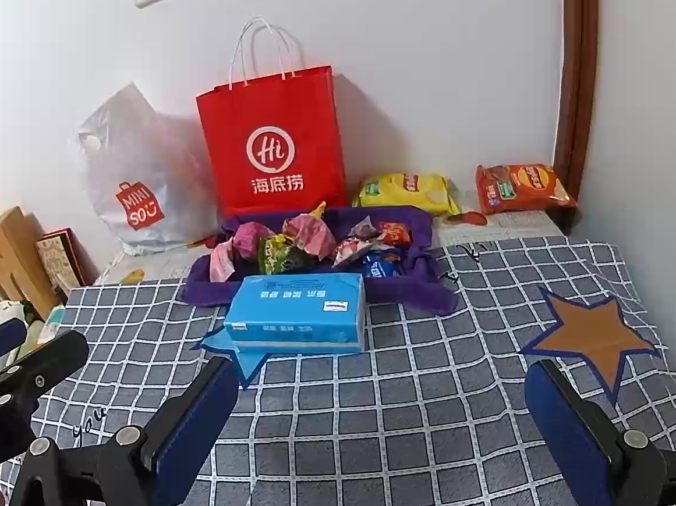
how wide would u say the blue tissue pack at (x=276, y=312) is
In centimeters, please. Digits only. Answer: 9.2
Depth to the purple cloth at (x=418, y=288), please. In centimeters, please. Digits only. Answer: 43.6
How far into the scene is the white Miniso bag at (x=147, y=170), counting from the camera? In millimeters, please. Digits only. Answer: 501
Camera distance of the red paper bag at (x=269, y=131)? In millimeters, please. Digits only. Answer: 535
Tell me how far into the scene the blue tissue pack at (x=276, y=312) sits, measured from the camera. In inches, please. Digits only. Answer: 14.8
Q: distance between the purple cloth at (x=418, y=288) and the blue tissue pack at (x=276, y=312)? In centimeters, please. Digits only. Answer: 17.3
